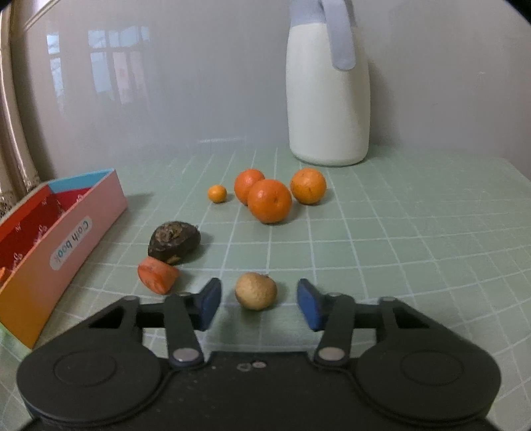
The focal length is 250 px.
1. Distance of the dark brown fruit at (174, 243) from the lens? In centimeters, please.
19 centimeters
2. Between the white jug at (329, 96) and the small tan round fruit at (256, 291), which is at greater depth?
The white jug
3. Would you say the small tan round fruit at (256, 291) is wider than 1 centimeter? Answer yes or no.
Yes
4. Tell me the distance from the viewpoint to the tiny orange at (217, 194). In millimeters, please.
275 millimeters
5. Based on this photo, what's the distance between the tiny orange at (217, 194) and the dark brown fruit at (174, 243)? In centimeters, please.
10 centimeters
